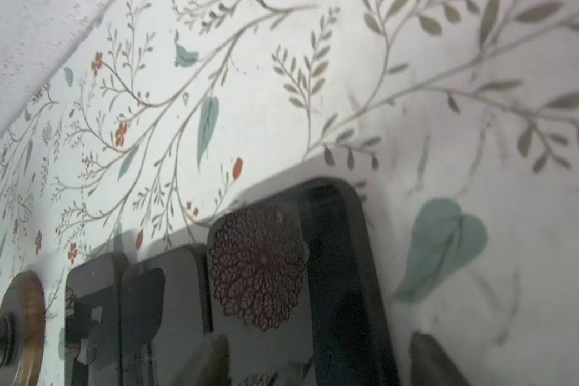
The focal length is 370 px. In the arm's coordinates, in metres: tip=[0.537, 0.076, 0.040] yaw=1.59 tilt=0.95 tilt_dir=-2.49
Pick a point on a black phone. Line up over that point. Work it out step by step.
Black phone: pixel (286, 281)
Going straight down, the gripper lands at: (343, 345)
Error right in the picture ≈ -0.021 m
Error up in the picture ≈ 0.015 m
Picture right, in the arm's axes = (cos(yaw), sin(yaw)) = (cos(1.59), sin(1.59)) = (-0.019, 1.000)
Picture up, in the arm's axes = (-sin(yaw), cos(yaw)) = (-1.000, -0.019)
Move = error right · picture right + error up · picture up = -0.021 · (-0.019, 1.000) + 0.015 · (-1.000, -0.019) = (-0.015, -0.021) m
Goal = tip + move = (0.537, 0.076) + (-0.015, -0.021) = (0.522, 0.055) m
Distance to move = √((-0.015)² + (-0.021)²) = 0.026 m
Lined up before moving (within 0.02 m)? 0.026 ≥ 0.02, so no
